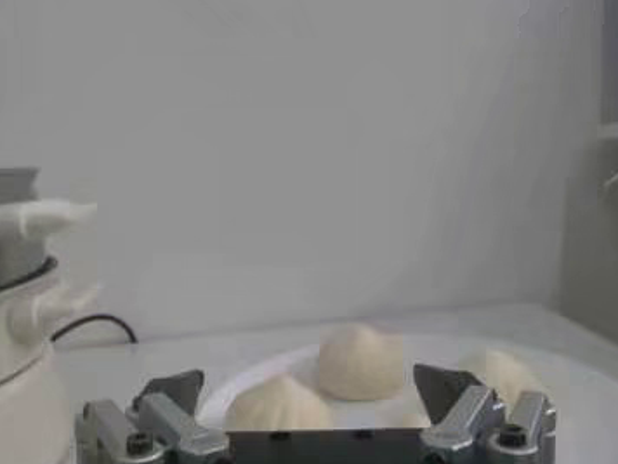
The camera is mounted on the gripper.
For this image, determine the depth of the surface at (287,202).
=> Looks like 28.1in.
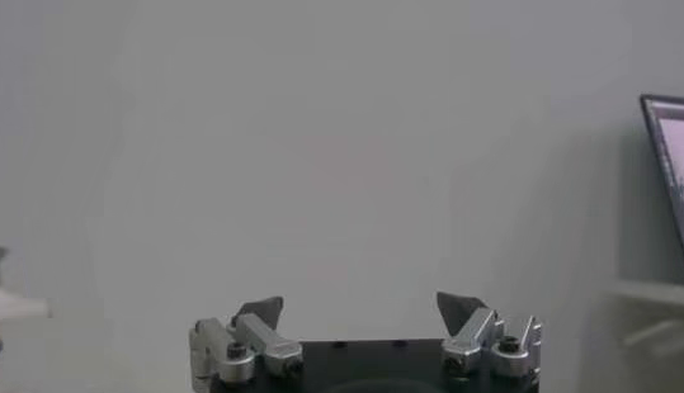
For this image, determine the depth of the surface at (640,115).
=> Looks like 23.6in.
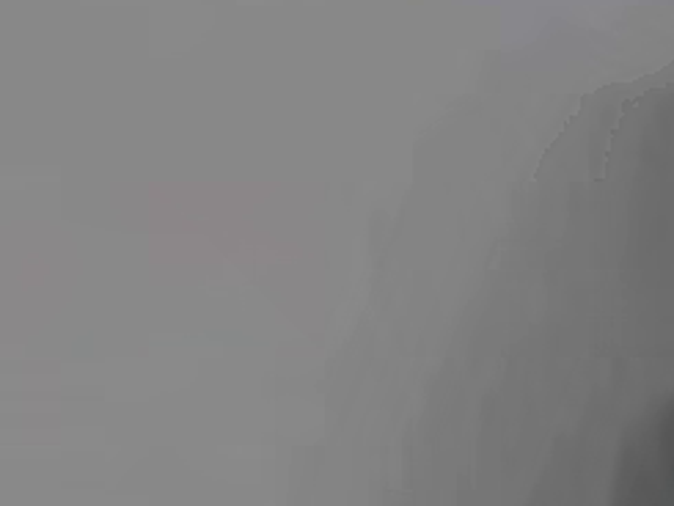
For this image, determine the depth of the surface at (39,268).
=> Looks like 22.1in.
